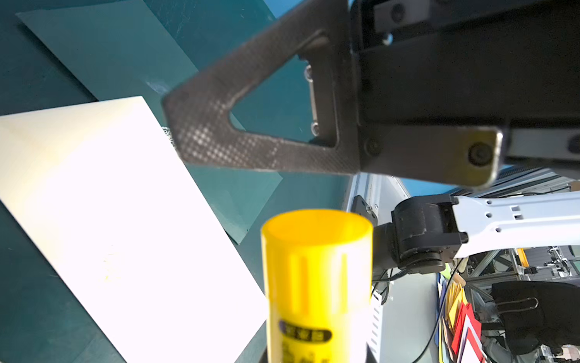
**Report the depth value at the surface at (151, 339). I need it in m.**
0.186m

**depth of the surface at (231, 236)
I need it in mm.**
254mm

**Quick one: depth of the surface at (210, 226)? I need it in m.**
0.243m

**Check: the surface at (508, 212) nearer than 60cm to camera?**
yes

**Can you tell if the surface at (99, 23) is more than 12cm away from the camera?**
yes

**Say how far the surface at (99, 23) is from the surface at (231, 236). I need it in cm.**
20.0cm

